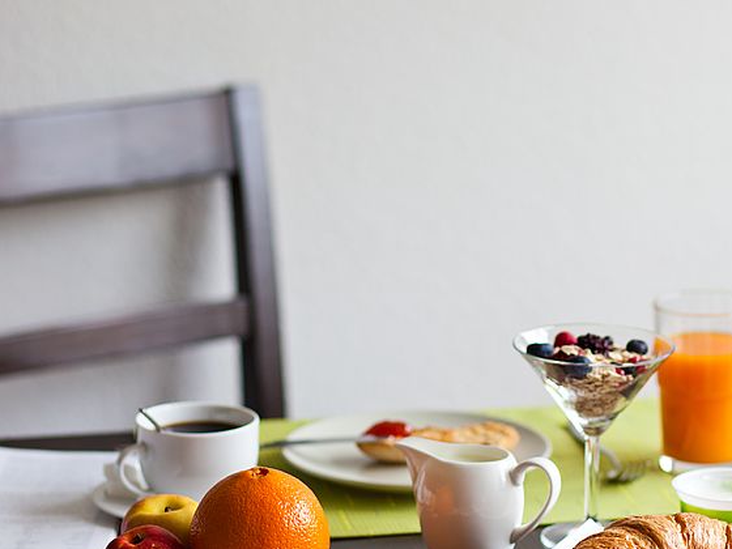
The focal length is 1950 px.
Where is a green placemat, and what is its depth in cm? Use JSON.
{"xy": [564, 452], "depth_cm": 166.0}
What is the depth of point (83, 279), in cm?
218.2
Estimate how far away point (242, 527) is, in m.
1.281
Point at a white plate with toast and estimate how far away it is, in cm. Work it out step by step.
Location: (374, 471)
Endpoints: (282, 455), (541, 434)
Apparent size = √((541 - 282)² + (455 - 434)²) = 260 px
Real size ≈ 21.6 cm
Distance from the camera = focal length · real size / apparent size = 1950 · 21.6 / 260 = 162.0 cm
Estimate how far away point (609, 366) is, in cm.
138.9
